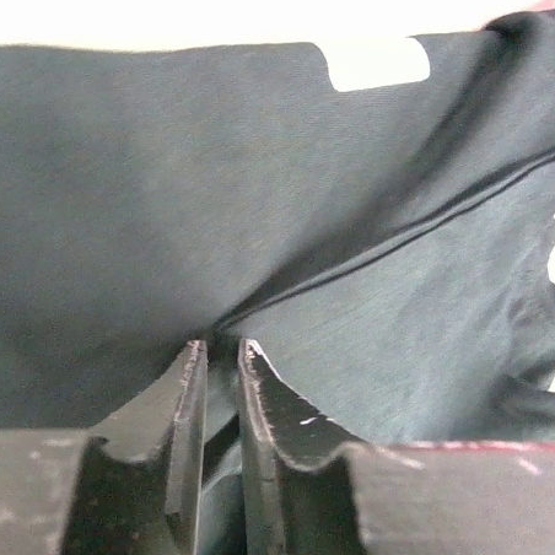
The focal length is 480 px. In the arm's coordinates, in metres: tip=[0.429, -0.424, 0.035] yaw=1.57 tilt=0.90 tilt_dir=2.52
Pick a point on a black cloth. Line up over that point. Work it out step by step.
Black cloth: pixel (46, 216)
Spot straight below the gripper: (214, 349)
Offset right in the picture ≈ -0.050 m
Offset up in the picture ≈ 0.043 m
Picture right, in the arm's axes = (cos(yaw), sin(yaw)) = (cos(1.57), sin(1.57)) = (0.001, 1.000)
Picture up, in the arm's axes = (-sin(yaw), cos(yaw)) = (-1.000, 0.001)
Move = offset right × picture right + offset up × picture up = -0.050 × (0.001, 1.000) + 0.043 × (-1.000, 0.001) = (-0.043, -0.050) m
Target = tip + move = (0.429, -0.424) + (-0.043, -0.050) = (0.386, -0.474) m
Distance to move = √((-0.043)² + (-0.050)²) = 0.066 m
Lined up already (within 0.02 m)? 0.066 ≥ 0.02, so no
